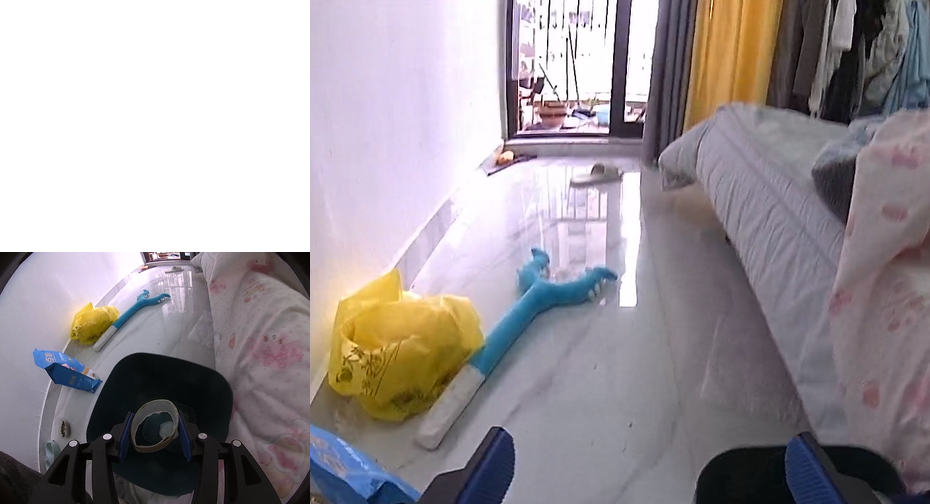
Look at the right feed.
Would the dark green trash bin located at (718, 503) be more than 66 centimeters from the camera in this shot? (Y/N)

N

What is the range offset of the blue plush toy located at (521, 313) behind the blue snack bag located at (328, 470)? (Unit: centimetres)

Close to 63.1 centimeters.

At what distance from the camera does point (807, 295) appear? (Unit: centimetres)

Close to 52.4 centimeters.

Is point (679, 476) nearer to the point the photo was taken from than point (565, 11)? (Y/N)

Y

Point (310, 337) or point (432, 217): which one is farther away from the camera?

Point (432, 217) sits farther back.

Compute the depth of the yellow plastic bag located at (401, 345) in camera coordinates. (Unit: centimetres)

The depth is 62.7 centimeters.

